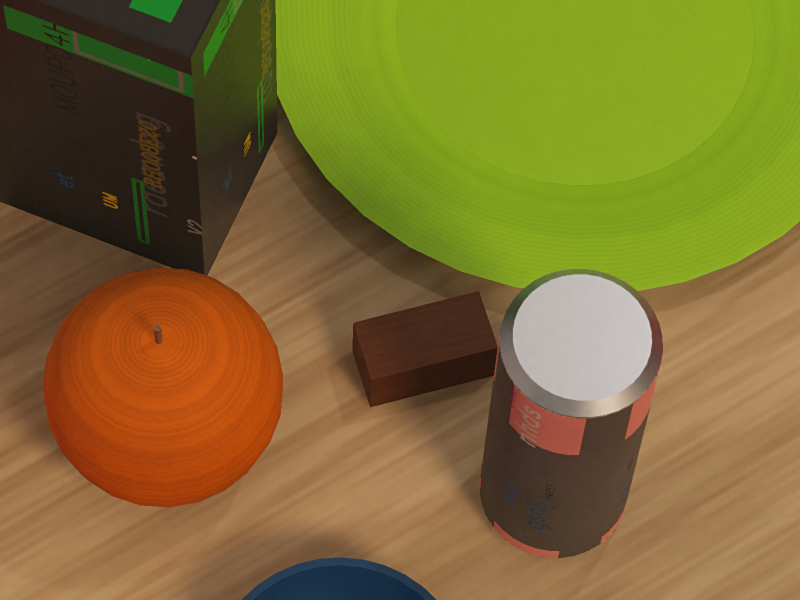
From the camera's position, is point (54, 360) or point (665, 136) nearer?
point (54, 360)

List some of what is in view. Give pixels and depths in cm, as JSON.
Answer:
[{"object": "block", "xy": [424, 349], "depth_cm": 112.9}]

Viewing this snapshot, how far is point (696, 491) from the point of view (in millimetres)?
1134

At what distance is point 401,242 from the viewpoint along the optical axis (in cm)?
117.5

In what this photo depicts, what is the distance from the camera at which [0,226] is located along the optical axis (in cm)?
117.3

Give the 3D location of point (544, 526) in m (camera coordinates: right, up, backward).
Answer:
(0.050, -0.079, -1.091)

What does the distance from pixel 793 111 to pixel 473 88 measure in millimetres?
122

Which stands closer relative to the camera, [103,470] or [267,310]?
[103,470]

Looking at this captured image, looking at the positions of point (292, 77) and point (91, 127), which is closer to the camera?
point (91, 127)

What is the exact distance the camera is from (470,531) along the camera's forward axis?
1125mm

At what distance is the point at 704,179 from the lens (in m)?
1.180

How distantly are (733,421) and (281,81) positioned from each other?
0.699 ft

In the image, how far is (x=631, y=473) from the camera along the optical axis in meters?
1.083

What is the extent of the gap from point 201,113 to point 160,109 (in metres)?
0.014

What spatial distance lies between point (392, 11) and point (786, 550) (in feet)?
0.856

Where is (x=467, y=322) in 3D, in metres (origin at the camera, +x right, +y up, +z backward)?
(0.024, -0.008, -1.134)

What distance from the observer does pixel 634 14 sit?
1216 millimetres

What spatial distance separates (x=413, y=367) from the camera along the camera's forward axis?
1.125 meters
